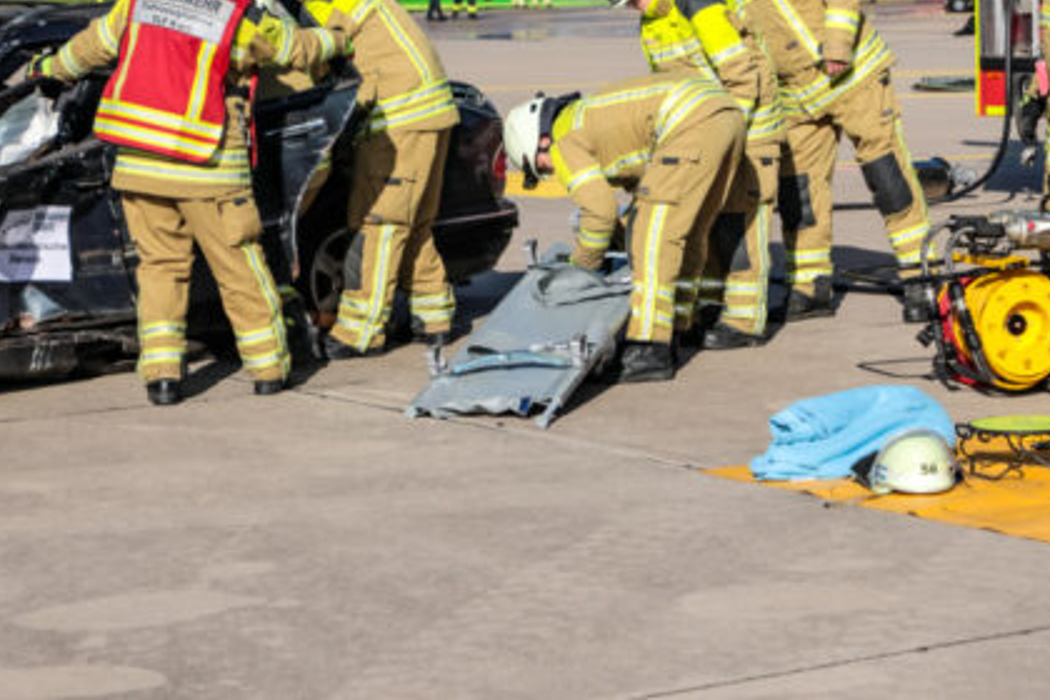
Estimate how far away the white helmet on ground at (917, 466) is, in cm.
677.7
